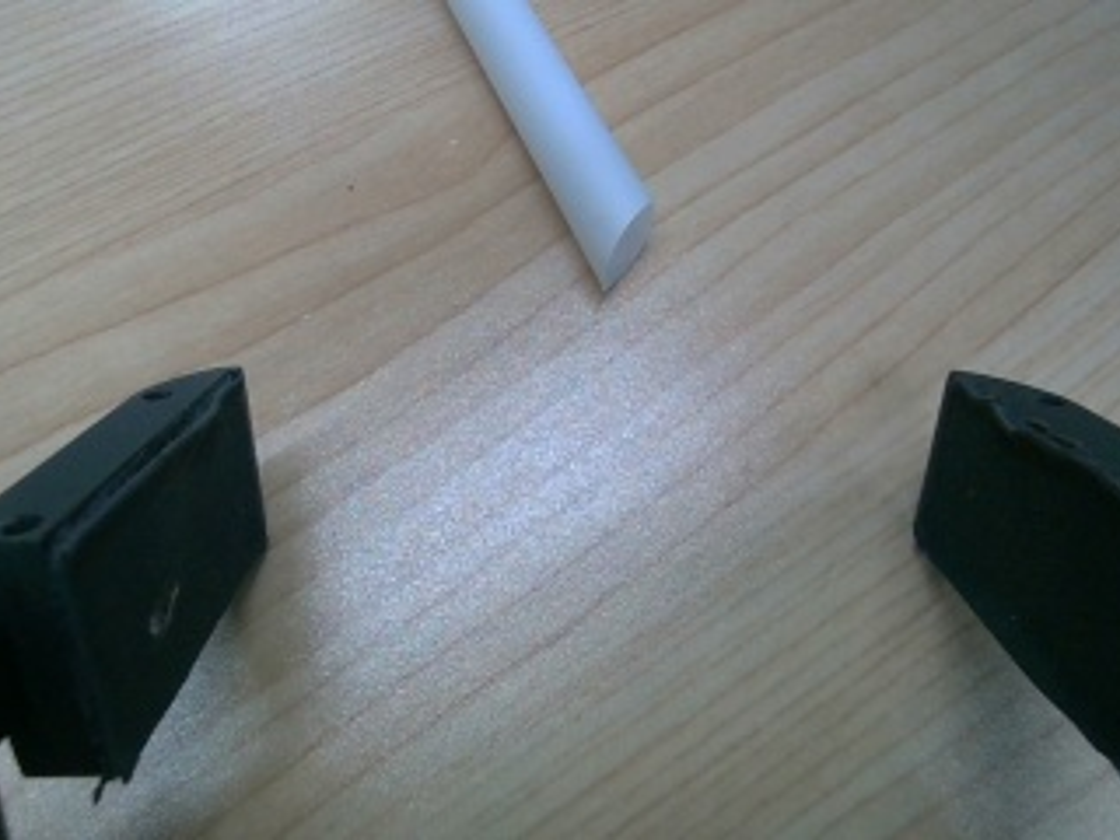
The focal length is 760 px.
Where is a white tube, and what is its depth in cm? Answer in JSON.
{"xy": [600, 197], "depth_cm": 11.3}
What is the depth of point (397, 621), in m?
0.10
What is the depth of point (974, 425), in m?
0.08
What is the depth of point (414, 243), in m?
0.12
